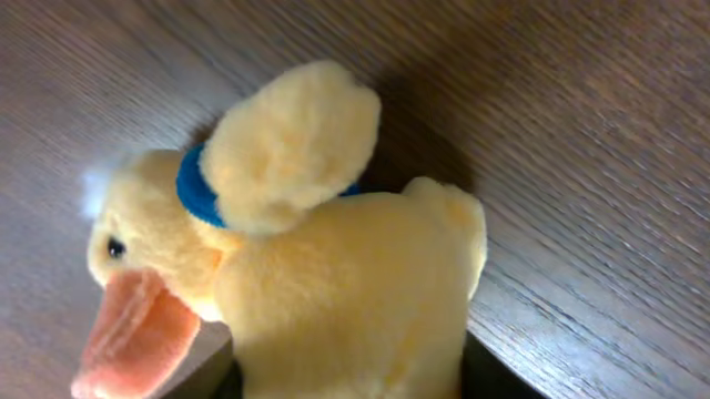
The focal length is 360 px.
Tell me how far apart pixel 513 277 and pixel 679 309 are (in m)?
0.047

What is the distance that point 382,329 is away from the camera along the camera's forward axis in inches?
2.63

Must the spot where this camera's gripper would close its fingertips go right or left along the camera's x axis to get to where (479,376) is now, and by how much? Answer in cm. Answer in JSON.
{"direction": "right", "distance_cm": 2.2}

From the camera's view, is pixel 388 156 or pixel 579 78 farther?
pixel 388 156

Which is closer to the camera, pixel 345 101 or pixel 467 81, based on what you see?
pixel 345 101

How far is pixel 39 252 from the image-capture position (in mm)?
179

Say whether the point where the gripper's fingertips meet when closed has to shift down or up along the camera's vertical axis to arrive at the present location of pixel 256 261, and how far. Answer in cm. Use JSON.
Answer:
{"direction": "up", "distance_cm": 2.2}

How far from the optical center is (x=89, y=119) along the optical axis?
0.138m

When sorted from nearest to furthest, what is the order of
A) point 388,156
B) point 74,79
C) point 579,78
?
point 579,78 → point 388,156 → point 74,79

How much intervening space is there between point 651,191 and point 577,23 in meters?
0.049

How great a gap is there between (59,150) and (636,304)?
0.718 ft

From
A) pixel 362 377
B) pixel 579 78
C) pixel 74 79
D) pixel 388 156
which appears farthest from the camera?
pixel 74 79

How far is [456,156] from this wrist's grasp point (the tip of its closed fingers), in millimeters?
56

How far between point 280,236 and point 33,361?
25.8cm

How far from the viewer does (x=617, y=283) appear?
10.7 centimetres

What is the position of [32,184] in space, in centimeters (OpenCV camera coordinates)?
(-14.6, -0.7, 16.1)

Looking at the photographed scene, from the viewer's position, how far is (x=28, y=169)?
15.8 centimetres

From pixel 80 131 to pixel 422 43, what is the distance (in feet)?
0.444

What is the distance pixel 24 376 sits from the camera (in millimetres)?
233

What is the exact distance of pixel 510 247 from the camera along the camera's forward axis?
0.112 meters

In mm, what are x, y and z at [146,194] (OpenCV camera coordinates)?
(-55, -2, 93)

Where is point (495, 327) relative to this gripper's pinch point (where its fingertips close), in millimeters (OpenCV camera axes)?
(49, 11, 30)

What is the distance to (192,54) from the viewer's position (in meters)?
0.116

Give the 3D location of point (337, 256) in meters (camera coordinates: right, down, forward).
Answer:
(-0.004, 0.011, 0.069)

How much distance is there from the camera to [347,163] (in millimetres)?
72

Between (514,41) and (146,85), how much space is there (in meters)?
0.118

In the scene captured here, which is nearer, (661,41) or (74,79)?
(661,41)
